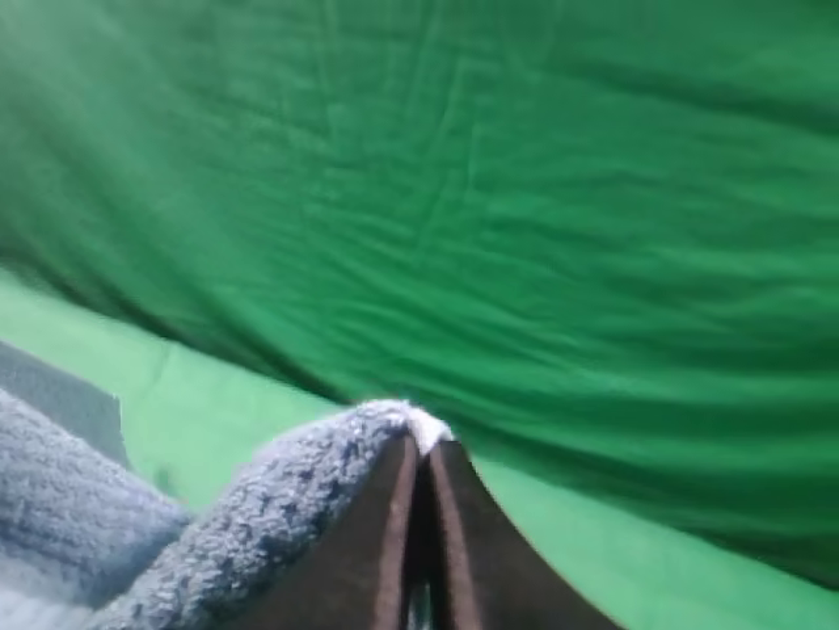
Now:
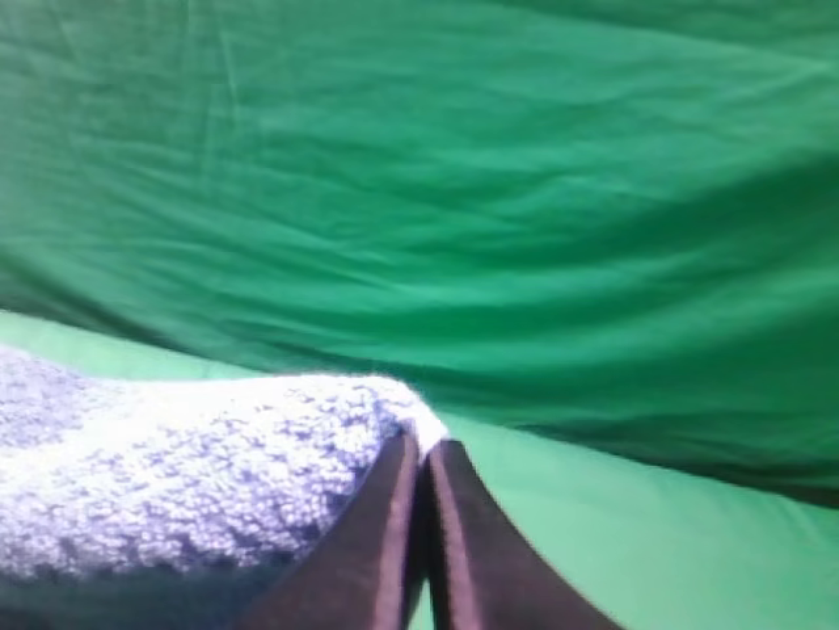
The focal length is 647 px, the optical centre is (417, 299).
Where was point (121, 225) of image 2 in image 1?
[325, 285]
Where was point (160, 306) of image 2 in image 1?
[339, 363]
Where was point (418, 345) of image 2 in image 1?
[592, 432]
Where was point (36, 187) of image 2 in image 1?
[258, 244]
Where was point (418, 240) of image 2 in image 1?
[619, 329]
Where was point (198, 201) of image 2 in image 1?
[405, 271]
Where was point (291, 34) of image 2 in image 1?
[540, 133]
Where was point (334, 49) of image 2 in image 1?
[579, 148]
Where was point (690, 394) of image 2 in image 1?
out of view
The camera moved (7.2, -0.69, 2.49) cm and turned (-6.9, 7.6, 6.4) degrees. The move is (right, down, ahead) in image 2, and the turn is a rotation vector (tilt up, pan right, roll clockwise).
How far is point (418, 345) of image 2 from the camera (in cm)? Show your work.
Match in image 1: (592, 432)
Lens distortion: small
Corrected for the turn = (592, 432) rotated by (6.9, -7.6, -6.4) degrees = (509, 335)
Disparity in x = 509 - 418 = 91 px
Pixels from centre = 509 - 417 = 92 px
Depth = (focal length × move right - pixels from centre × move ahead) / disparity = (647 × 7.2 - 92 × 2.49) / 91 = (4658.4 - 229.08) / 91 = 4429.32 / 91 = 48.7 cm
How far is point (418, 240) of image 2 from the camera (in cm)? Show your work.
Match in image 1: (619, 329)
Lens distortion: small
Corrected for the turn = (619, 329) rotated by (6.9, -7.6, -6.4) degrees = (526, 234)
Disparity in x = 526 - 418 = 108 px
Pixels from centre = 526 - 417 = 109 px
Depth = (focal length × move right - pixels from centre × move ahead) / disparity = (647 × 7.2 - 109 × 2.49) / 108 = (4658.4 - 271.41) / 108 = 4386.99 / 108 = 40.6 cm
